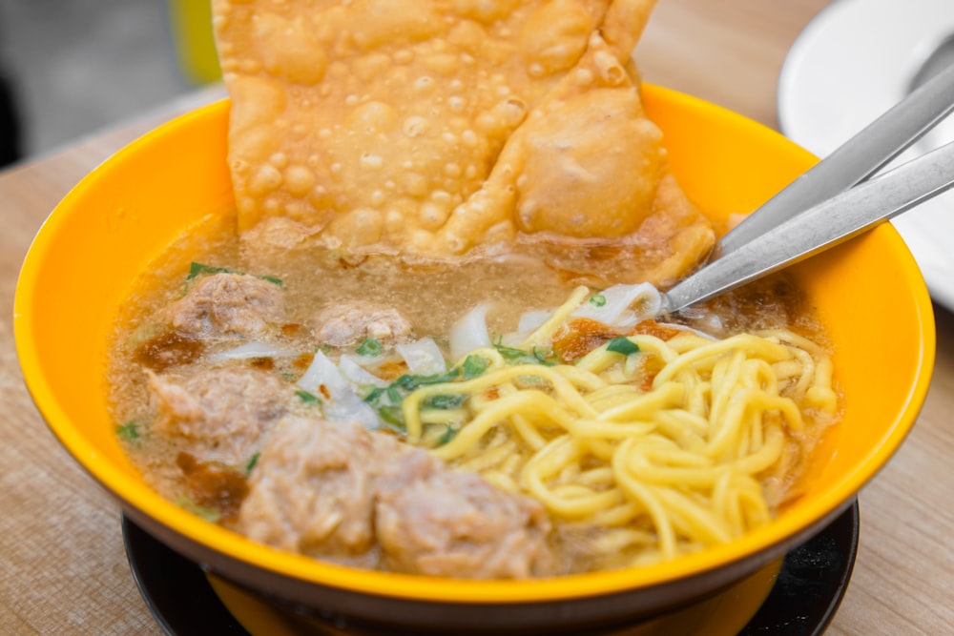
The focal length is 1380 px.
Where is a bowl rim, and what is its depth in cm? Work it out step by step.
Location: (447, 584)
Endpoints: (40, 411), (868, 478)
Size in pixels = sqrt((868 - 40)**2 + (478 - 411)**2) = 831 px
Physical size ~ 17.8 cm
Distance = focal length * physical size / size in pixels = 1380 * 17.8 / 831 = 29.6 cm
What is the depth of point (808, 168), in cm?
42.8
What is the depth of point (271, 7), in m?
0.427
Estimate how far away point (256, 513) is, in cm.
32.4
